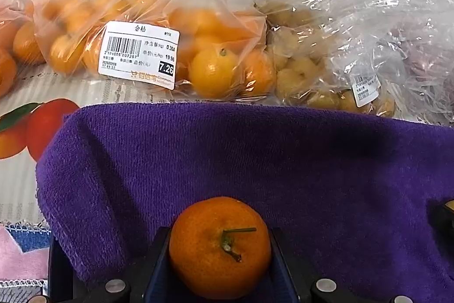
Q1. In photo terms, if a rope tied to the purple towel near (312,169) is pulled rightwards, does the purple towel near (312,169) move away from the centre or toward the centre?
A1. Away from the centre.

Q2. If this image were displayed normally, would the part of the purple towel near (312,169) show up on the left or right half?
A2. Right.

